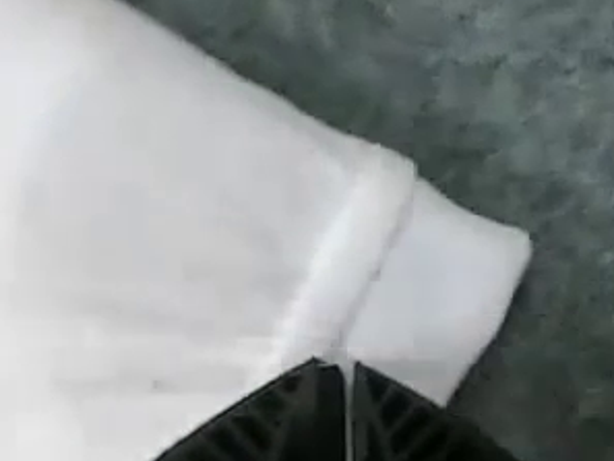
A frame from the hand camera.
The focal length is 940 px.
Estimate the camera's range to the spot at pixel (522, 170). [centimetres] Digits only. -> 13.7
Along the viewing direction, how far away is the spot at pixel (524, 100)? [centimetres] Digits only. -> 13.4
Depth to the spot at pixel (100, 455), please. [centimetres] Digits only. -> 14.1
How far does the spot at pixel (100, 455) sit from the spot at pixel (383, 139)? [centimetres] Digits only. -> 6.2
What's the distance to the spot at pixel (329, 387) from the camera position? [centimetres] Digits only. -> 12.7
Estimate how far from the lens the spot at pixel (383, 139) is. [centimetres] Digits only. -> 13.7
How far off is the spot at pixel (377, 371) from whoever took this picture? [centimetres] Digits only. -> 13.5
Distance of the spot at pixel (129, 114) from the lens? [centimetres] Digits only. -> 12.6
